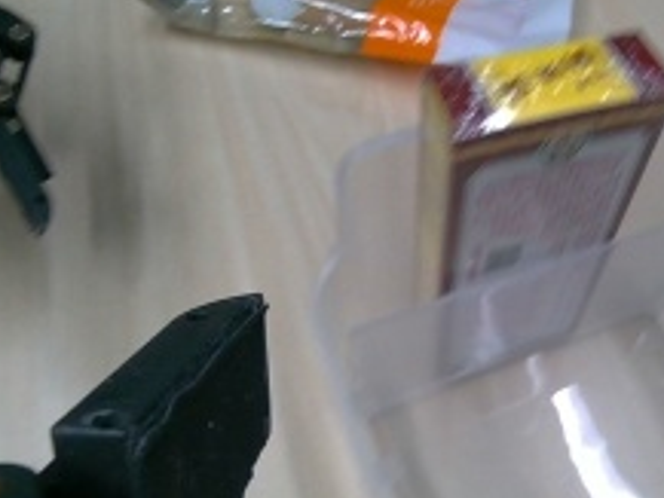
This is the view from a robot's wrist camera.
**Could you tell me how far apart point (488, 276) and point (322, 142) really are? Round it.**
Straight line: 6 inches.

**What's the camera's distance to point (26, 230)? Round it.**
Point (26, 230) sits about 12 inches away.

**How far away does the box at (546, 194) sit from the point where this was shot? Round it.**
About 7 inches from the camera.

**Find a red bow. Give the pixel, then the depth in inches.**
I don't see the red bow anywhere in the frame.

